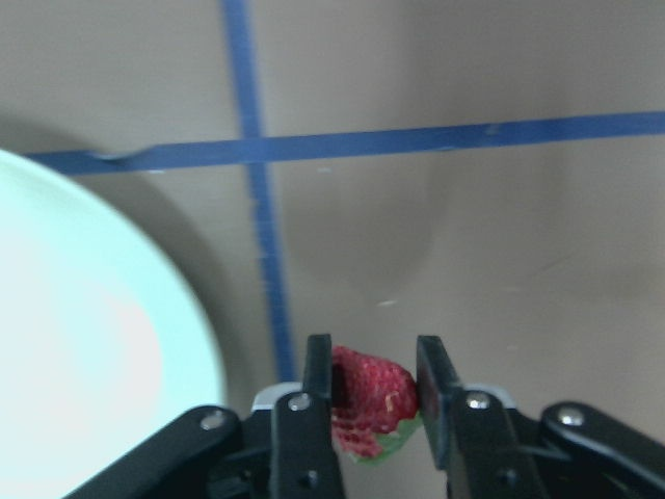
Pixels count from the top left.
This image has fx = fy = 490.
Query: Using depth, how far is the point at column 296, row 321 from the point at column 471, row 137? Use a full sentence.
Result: The point at column 296, row 321 and the point at column 471, row 137 are 0.111 metres apart.
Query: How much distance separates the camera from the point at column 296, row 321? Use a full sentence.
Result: Along the camera's viewing axis, the point at column 296, row 321 is 0.223 metres out.
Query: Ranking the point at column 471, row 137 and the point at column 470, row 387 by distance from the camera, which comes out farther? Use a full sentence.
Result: Comparing how far the point at column 471, row 137 and the point at column 470, row 387 are from the camera, the farther is the point at column 471, row 137.
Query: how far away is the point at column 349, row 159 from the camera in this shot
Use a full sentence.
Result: From where the picture was taken, the point at column 349, row 159 is about 0.203 metres away.
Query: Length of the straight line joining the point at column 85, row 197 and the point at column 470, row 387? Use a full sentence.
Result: Measured in 3D, the distance from the point at column 85, row 197 to the point at column 470, row 387 is 0.144 metres.
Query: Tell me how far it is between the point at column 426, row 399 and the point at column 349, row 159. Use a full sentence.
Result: The vector from the point at column 426, row 399 to the point at column 349, row 159 has a length of 0.105 metres.
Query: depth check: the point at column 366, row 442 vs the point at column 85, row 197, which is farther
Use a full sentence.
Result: From the camera's viewpoint, the farther of the point at column 366, row 442 and the point at column 85, row 197 is the point at column 85, row 197.
